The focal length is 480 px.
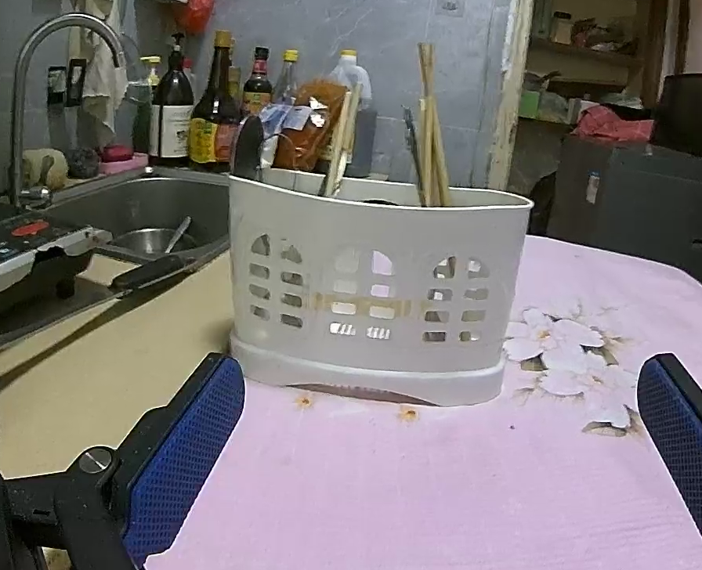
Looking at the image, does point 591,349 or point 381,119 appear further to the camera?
point 381,119

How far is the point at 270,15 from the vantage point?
36.33 inches

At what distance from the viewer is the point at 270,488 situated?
0.218 metres

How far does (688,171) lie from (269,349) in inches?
55.31

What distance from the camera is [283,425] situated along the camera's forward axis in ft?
0.871

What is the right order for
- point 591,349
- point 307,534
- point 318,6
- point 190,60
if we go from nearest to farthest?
point 307,534, point 591,349, point 318,6, point 190,60

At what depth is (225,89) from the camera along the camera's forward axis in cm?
83.1

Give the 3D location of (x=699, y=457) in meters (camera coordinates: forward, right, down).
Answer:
(0.070, 0.063, 0.036)

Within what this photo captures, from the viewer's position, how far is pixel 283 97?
0.948 metres

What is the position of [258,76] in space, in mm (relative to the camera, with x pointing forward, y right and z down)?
(933, -206, -427)

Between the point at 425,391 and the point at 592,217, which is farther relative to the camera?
the point at 592,217

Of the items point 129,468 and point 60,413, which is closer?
point 129,468

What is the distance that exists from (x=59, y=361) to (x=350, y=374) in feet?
0.649

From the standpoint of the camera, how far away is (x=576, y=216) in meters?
1.449

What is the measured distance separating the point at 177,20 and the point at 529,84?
5.145ft

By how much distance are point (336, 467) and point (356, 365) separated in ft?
0.234

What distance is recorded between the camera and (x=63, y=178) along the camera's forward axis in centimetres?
66.5

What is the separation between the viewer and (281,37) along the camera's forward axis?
0.935m

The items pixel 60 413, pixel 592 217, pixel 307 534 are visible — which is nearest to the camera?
pixel 307 534

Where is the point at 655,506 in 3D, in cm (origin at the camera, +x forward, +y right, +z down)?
(19.6, 15.0, 12.4)

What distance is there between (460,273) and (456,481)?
115 mm

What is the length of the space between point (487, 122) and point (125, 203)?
725mm

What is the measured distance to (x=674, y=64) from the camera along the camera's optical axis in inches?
62.64
